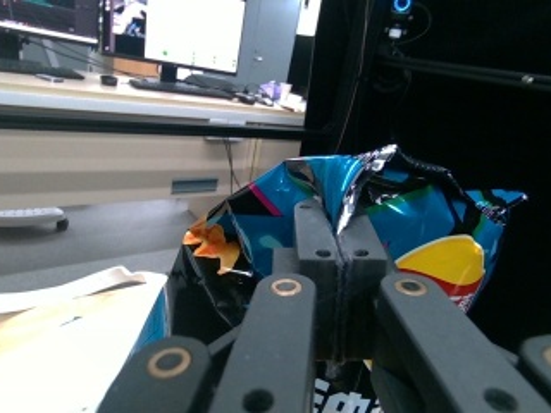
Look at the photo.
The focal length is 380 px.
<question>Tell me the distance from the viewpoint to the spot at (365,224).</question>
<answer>9.8cm.</answer>
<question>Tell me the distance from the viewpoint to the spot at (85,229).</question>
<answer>179.4cm.</answer>
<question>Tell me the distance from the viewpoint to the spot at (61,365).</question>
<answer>34.1cm.</answer>
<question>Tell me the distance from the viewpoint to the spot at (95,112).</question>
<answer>118.6cm.</answer>
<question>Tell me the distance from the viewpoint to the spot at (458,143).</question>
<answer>126.0cm.</answer>
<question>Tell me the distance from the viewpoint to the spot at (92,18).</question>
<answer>146.8cm.</answer>
